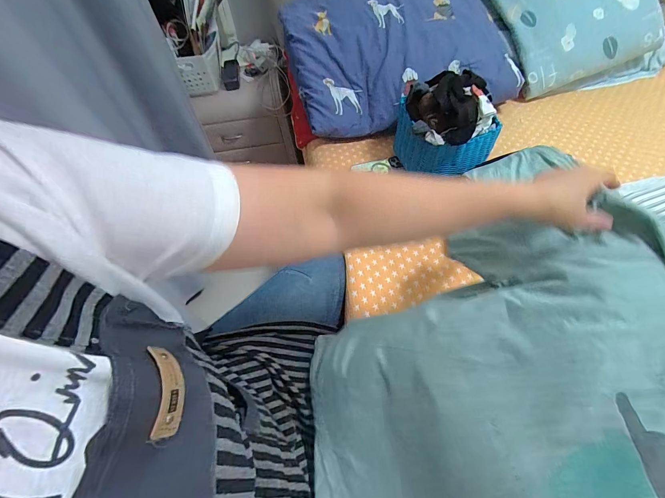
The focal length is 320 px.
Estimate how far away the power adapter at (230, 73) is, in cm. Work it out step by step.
Edge pixels: (230, 59), (231, 91)
True span ≈ 12.5 cm
Span in the image = √((231 - 230)² + (91 - 59)²) = 32 px
Distance from the camera = focal length · true span / span in the image = 320 · 12.5 / 32 = 125.0 cm
